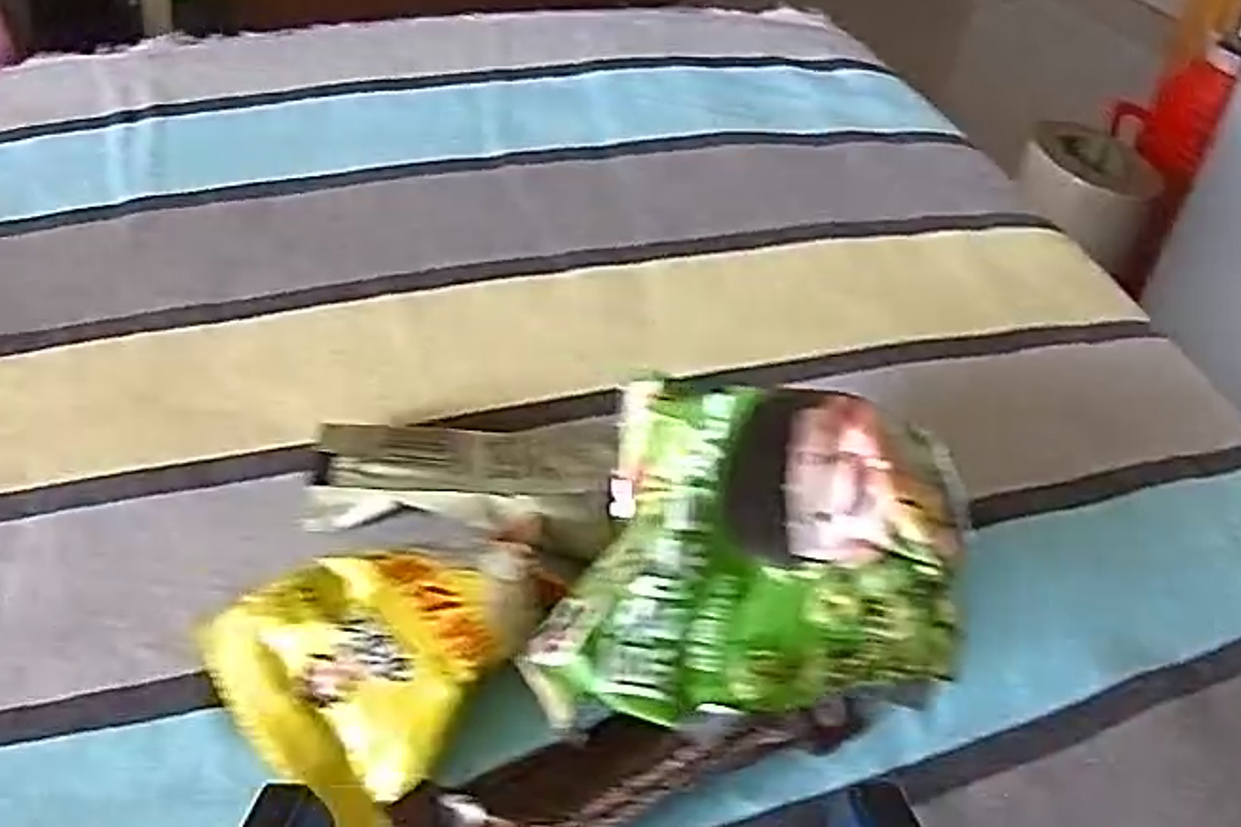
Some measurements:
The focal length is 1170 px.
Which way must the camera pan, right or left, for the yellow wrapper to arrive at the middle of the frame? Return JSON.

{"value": "left"}

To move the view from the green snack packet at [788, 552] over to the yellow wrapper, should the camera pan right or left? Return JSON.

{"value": "left"}

